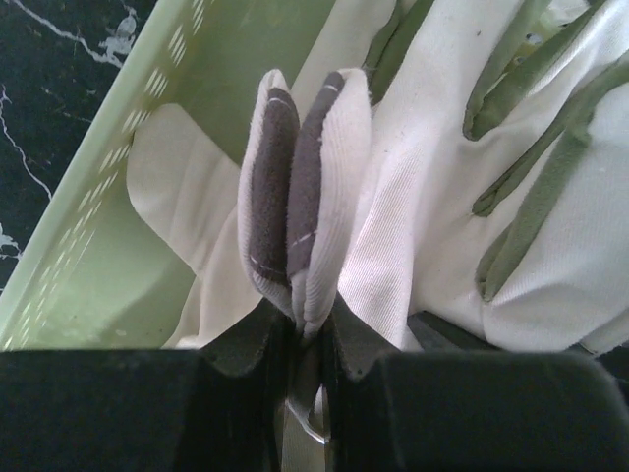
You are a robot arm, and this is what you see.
Distance (the surface at (355, 254), the surface at (89, 307)) (m): 0.148
the surface at (515, 16) distance to camera (m): 0.135
more distant: the surface at (484, 50) or the surface at (354, 34): surface at (354, 34)
more remote of the surface at (89, 307) and the surface at (355, 254): surface at (89, 307)
